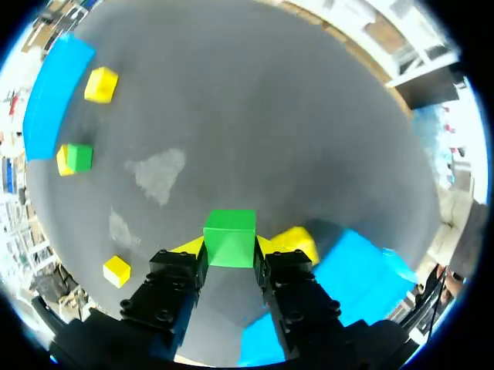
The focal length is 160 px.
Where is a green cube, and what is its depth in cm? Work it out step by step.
Pixel: (228, 230)
Endpoints: (204, 238), (254, 238)
Apparent size = 254 - 204 = 50 px
True size ~ 3.4 cm
Depth = focal length * true size / apparent size = 160 * 3.4 / 50 = 10.9 cm
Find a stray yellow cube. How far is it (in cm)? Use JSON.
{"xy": [116, 269], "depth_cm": 14.9}
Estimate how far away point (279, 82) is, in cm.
12.7
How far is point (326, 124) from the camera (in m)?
0.129
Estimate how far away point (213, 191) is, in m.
0.146
